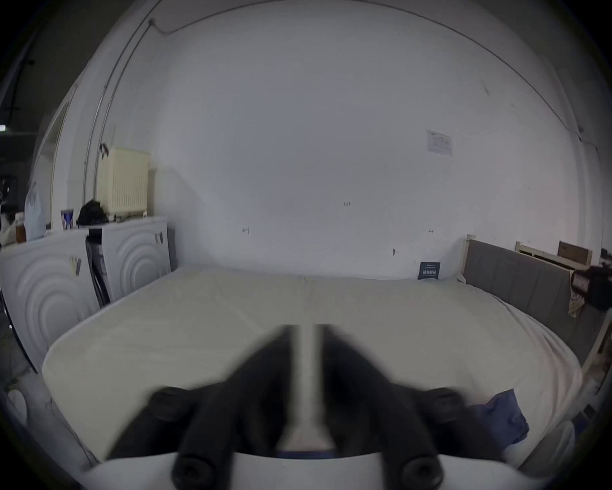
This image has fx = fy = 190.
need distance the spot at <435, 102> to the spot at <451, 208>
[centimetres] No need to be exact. The direct distance between the spot at <435, 102> and the spot at <451, 208> works out to 82 centimeters.
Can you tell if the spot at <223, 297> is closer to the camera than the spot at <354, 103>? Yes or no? Yes
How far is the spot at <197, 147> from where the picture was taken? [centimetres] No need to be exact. The spot at <197, 147> sits 112 centimeters from the camera.
